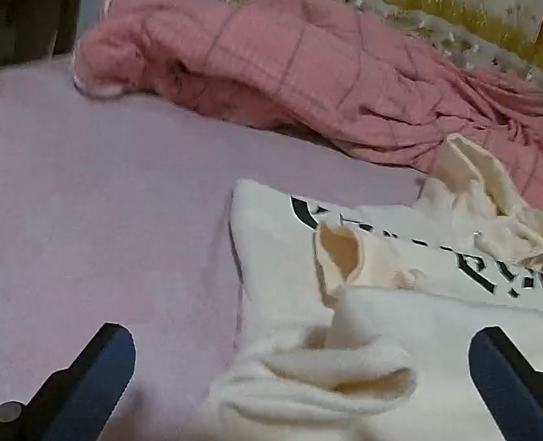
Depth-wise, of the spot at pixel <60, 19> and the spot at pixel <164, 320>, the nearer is the spot at pixel <164, 320>.
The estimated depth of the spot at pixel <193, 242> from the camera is 31.4 centimeters.
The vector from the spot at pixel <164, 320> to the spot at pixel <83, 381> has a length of 15.6 centimeters.
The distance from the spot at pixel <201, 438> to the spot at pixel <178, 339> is 7.1 centimeters.
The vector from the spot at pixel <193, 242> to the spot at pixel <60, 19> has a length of 136.2 centimeters.
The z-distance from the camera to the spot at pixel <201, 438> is 16.3 centimeters.
